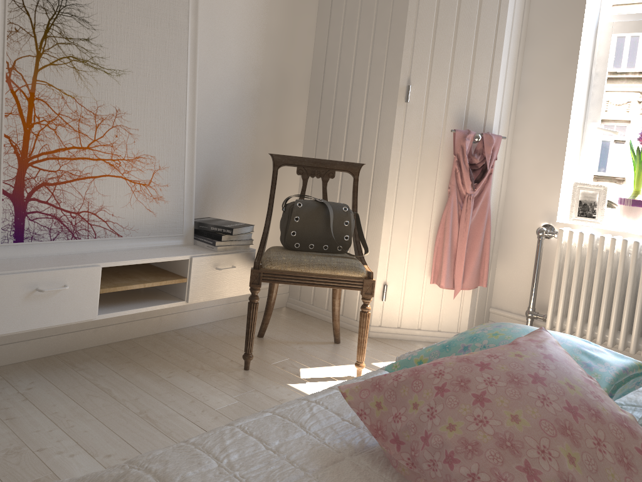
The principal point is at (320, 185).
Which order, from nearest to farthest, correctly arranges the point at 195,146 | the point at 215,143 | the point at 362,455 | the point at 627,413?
the point at 627,413 → the point at 362,455 → the point at 195,146 → the point at 215,143

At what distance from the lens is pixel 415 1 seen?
278 centimetres

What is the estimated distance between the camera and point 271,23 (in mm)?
2910

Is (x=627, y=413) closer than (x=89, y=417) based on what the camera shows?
Yes

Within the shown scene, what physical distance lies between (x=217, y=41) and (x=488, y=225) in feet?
5.42

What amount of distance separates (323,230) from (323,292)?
78 centimetres

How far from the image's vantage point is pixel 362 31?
296 cm

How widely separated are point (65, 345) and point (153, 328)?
0.41 meters

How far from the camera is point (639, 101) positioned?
115 inches

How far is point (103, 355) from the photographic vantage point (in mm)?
2271

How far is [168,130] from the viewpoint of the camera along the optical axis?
240 cm

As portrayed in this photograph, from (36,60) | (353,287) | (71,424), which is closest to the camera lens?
(71,424)

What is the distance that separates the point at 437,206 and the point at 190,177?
126 cm

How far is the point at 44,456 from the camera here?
5.07 ft

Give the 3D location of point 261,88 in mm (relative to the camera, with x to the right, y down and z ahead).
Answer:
(-315, -510, 2912)

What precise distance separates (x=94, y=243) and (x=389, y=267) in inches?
56.7

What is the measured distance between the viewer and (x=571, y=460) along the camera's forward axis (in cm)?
64

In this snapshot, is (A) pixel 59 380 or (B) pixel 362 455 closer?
(B) pixel 362 455

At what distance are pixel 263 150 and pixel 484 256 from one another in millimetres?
1298

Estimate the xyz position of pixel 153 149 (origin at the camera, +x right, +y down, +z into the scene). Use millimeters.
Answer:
(-710, -153, 2343)

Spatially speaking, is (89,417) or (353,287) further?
(353,287)

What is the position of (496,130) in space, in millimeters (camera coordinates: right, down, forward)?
(918, -285, 2898)

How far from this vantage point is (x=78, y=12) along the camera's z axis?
2.09m
